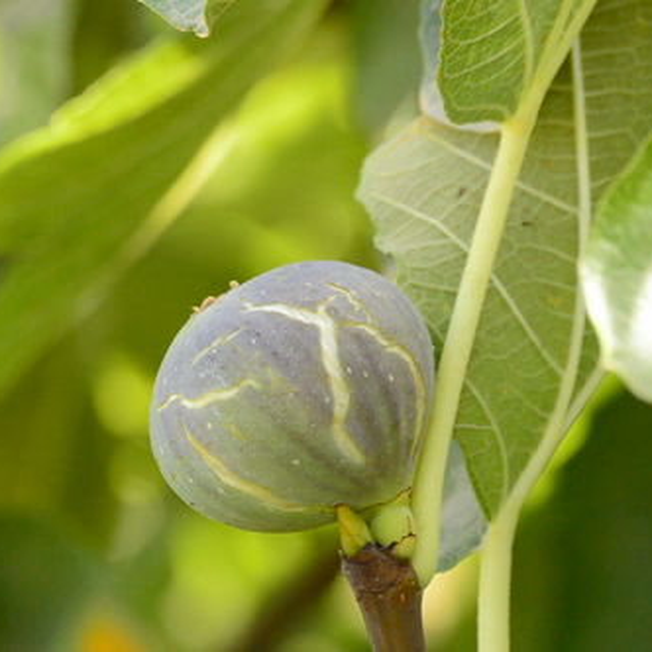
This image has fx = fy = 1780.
The fig located at (295, 397) width in cm?
=> 4.4
what is distance of the green stem located at (462, 344) to the camera
Report lengths in cm.
=> 28.1
